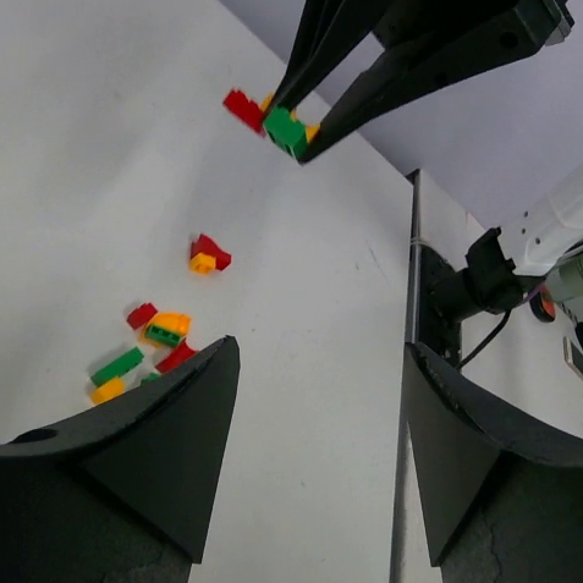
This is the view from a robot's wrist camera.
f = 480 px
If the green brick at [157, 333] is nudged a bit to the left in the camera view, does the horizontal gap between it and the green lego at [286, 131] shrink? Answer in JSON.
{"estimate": "no"}
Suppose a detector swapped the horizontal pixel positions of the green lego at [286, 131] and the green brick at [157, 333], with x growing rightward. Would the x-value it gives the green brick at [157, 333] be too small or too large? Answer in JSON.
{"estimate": "too large"}
